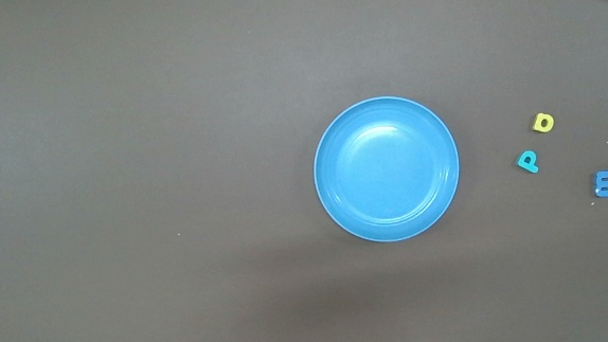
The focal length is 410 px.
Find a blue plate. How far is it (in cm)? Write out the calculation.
Position in the image: (387, 159)
Endpoints: (315, 168), (459, 168)
Size in pixels = 459 - 315 = 144 px
Real size ≈ 19.7 cm
Distance = focal length * real size / size in pixels = 410 * 19.7 / 144 = 56.1 cm
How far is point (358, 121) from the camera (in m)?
0.56
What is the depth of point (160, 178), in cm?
58.7
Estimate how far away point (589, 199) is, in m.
0.59
